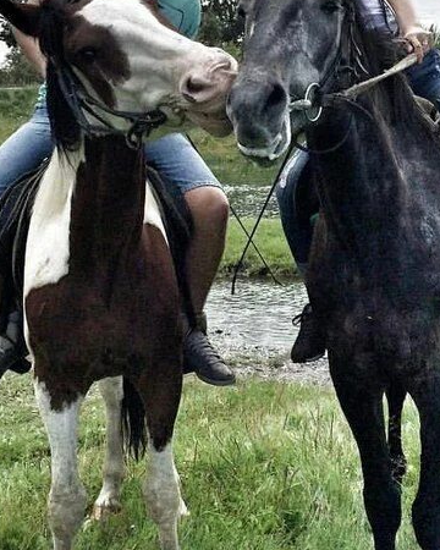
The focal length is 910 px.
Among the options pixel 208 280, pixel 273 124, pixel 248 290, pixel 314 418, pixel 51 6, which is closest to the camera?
pixel 273 124

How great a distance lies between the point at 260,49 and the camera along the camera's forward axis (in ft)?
9.34

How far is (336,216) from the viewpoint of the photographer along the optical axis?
3.53 m

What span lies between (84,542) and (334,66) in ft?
9.45

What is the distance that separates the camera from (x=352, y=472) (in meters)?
5.42

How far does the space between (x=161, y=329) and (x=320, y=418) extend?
3.28m

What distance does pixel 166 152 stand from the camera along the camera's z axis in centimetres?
459

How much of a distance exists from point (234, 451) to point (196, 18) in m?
2.70

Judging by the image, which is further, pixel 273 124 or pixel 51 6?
pixel 51 6

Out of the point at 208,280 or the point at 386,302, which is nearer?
the point at 386,302

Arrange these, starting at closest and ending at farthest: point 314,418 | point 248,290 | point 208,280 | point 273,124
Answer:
point 273,124 → point 208,280 → point 314,418 → point 248,290

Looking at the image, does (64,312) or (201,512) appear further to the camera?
(201,512)

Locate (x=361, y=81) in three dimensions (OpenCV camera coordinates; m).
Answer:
(0.54, -0.73, 3.36)

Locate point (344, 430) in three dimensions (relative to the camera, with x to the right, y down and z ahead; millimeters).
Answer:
(870, 1064, 6532)

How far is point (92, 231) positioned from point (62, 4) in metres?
0.89

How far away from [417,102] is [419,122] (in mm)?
113

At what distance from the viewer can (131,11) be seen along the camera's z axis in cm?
306

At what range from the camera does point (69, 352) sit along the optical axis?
12.0ft

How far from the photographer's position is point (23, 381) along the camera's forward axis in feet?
32.5

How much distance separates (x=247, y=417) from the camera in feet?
23.7

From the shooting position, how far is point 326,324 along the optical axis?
376cm

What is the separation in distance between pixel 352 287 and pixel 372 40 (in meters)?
0.97

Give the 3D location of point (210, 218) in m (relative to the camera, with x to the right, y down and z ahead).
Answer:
(-0.04, -0.28, 4.38)
